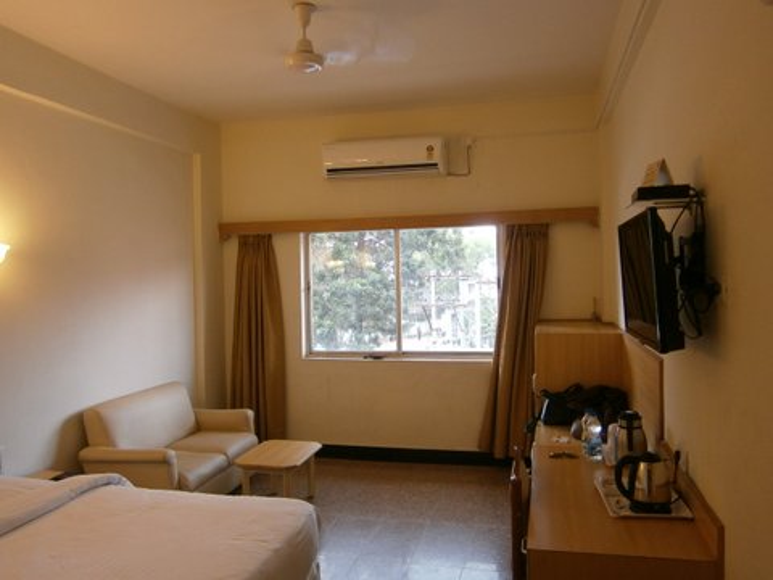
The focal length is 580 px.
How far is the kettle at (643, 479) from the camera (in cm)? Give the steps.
Opposite edges: (647, 451), (647, 514)
True size: about 21.0 cm
Size in pixels = 514 - 451 = 63 px
Depth = focal length * true size / size in pixels = 580 * 21.0 / 63 = 193.3 cm
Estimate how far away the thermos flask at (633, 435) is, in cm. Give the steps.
Opposite edges: (629, 410), (632, 454)
True size: about 18.3 cm
Size in pixels = sqrt((632 - 629)^2 + (454 - 410)^2) = 44 px
Depth = focal length * true size / size in pixels = 580 * 18.3 / 44 = 241.2 cm
